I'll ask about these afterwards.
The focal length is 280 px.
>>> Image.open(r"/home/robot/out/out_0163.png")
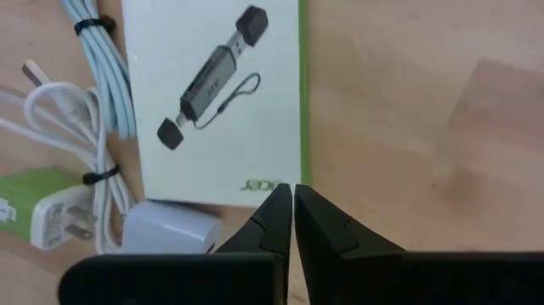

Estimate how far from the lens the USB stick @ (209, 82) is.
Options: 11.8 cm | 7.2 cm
11.8 cm
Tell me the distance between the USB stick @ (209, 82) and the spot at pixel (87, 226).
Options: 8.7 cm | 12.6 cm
12.6 cm
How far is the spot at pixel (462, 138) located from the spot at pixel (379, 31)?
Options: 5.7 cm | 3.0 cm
5.7 cm
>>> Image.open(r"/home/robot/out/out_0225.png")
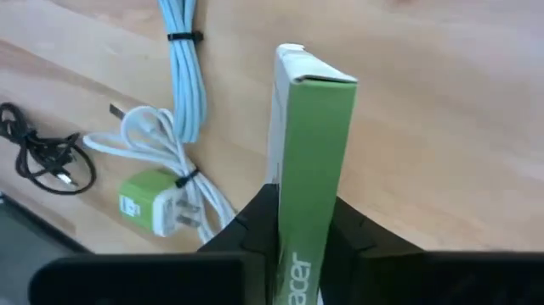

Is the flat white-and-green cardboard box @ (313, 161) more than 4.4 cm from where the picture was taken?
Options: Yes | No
Yes
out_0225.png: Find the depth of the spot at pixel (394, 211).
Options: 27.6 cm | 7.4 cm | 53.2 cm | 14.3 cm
14.3 cm
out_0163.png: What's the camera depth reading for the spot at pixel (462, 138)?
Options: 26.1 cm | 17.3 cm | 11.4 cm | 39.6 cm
11.4 cm
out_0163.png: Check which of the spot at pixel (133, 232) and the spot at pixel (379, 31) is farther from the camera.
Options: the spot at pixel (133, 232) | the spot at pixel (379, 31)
the spot at pixel (133, 232)
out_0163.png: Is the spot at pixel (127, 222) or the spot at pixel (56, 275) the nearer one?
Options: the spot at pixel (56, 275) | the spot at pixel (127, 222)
the spot at pixel (127, 222)
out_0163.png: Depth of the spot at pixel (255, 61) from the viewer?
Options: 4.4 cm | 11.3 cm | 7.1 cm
11.3 cm
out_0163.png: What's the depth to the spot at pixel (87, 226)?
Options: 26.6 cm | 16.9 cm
16.9 cm
